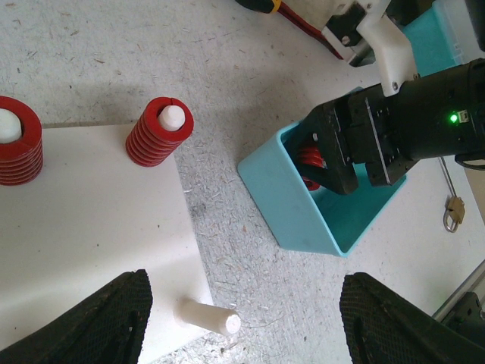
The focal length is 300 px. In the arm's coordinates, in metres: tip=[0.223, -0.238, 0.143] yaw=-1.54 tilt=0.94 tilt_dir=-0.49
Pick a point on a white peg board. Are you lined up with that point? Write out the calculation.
White peg board: pixel (98, 220)
Where the gripper would land if lowered vertically: (139, 288)
Gap right in the image ≈ -0.034 m
Gap up in the image ≈ 0.041 m
Image right, in the arm's axes = (cos(yaw), sin(yaw)) = (cos(-1.54), sin(-1.54)) = (0.031, -1.000)
Image up, in the arm's axes = (-sin(yaw), cos(yaw)) = (1.000, 0.031)
Move = gap right * image right + gap up * image up = -0.034 * (0.031, -1.000) + 0.041 * (1.000, 0.031) = (0.040, 0.035) m
New position = tip + move = (0.223, -0.238) + (0.040, 0.035) = (0.263, -0.203) m
Distance to move = sqrt(0.040^2 + 0.035^2) = 0.053 m
Lined up (within 0.02 m)? 0.053 >= 0.02, so no
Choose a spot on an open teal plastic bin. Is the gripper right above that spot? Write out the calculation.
Open teal plastic bin: pixel (292, 220)
Where the gripper would land if lowered vertically: (139, 288)
Gap right in the image ≈ 0.108 m
Gap up in the image ≈ 0.054 m
Image right, in the arm's axes = (cos(yaw), sin(yaw)) = (cos(-1.54), sin(-1.54)) = (0.031, -1.000)
Image up, in the arm's axes = (-sin(yaw), cos(yaw)) = (1.000, 0.031)
Move = gap right * image right + gap up * image up = 0.108 * (0.031, -1.000) + 0.054 * (1.000, 0.031) = (0.057, -0.106) m
New position = tip + move = (0.223, -0.238) + (0.057, -0.106) = (0.280, -0.344) m
Distance to move = sqrt(0.057^2 + (-0.106)^2) = 0.120 m
Lined up (within 0.02 m)? 0.120 >= 0.02, so no
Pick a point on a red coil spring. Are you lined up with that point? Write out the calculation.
Red coil spring: pixel (309, 161)
Where the gripper would land if lowered vertically: (139, 288)
Gap right in the image ≈ 0.109 m
Gap up in the image ≈ 0.098 m
Image right, in the arm's axes = (cos(yaw), sin(yaw)) = (cos(-1.54), sin(-1.54)) = (0.031, -1.000)
Image up, in the arm's axes = (-sin(yaw), cos(yaw)) = (1.000, 0.031)
Move = gap right * image right + gap up * image up = 0.109 * (0.031, -1.000) + 0.098 * (1.000, 0.031) = (0.101, -0.106) m
New position = tip + move = (0.223, -0.238) + (0.101, -0.106) = (0.324, -0.344) m
Distance to move = sqrt(0.101^2 + (-0.106)^2) = 0.146 m
Lined up (within 0.02 m)? 0.146 >= 0.02, so no
